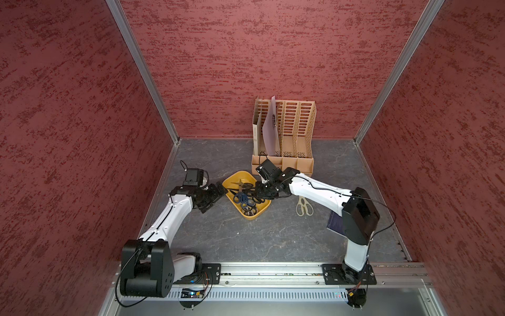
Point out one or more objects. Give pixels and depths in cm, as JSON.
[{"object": "beige folder in organizer", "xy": [256, 145], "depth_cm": 96.3}, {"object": "lilac folder in organizer", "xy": [272, 145], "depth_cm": 109.9}]
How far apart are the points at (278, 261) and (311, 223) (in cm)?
22.7
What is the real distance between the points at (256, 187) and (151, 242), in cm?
41.7
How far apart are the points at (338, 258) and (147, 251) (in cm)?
72.1
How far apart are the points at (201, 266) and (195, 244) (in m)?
0.146
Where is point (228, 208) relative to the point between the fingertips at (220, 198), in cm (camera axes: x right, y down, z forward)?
2.8, 6.6, 6.5
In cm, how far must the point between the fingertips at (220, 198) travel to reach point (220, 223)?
12.3
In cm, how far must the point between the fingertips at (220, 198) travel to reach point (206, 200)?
13.1
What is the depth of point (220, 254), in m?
0.807
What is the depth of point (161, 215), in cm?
50.8
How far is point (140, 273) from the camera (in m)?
0.423
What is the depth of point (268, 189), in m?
0.738
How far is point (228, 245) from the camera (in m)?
0.830
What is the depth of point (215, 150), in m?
1.175
